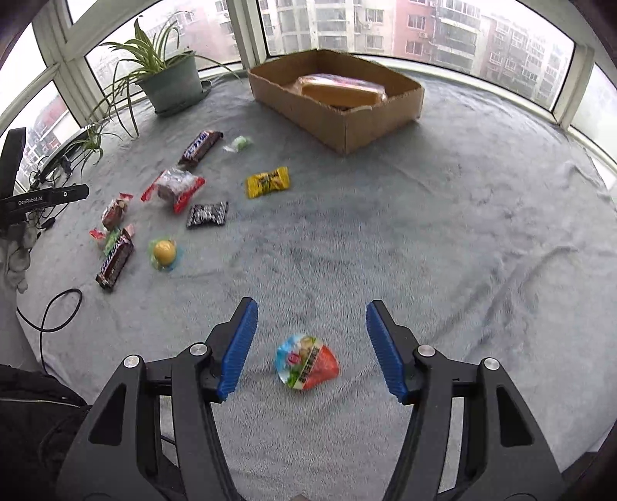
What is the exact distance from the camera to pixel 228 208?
9.88 inches

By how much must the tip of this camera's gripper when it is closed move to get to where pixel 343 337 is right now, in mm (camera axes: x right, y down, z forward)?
(26, 38, 47)

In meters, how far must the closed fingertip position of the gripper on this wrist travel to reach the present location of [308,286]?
0.071

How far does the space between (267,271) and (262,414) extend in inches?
4.95

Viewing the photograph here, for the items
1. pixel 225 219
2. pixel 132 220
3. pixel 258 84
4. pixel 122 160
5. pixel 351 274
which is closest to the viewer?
pixel 351 274

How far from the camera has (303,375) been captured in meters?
0.152

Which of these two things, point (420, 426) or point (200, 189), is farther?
point (200, 189)

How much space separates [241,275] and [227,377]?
14.6cm

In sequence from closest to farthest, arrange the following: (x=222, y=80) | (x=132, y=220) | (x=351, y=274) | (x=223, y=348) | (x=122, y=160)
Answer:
(x=223, y=348), (x=351, y=274), (x=132, y=220), (x=122, y=160), (x=222, y=80)

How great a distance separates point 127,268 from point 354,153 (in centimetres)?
31.6

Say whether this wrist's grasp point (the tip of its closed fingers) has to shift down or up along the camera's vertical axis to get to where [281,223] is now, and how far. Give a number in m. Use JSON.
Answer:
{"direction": "up", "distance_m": 0.057}

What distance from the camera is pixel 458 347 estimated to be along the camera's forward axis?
157 millimetres

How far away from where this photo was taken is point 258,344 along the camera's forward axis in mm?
178

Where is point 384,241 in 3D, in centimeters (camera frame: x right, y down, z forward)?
(6.9, -0.2, 21.4)

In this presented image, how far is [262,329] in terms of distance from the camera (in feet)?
0.608

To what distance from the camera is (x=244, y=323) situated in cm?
9.5

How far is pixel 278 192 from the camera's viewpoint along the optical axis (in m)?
0.254

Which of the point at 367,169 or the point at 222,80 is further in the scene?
the point at 222,80

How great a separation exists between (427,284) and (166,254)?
0.837ft

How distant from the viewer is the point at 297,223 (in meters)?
0.232

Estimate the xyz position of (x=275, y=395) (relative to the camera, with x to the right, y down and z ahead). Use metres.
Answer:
(-0.027, 0.119, 0.157)

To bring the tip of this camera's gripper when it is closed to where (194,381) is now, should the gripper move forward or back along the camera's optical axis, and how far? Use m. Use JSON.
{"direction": "back", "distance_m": 0.070}

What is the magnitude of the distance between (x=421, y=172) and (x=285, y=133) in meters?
0.189

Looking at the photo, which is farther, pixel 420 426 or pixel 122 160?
pixel 122 160

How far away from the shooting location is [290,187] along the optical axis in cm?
25.6

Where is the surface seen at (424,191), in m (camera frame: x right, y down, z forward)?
(0.127, -0.058, 0.239)

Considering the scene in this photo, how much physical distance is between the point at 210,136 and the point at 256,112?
96mm
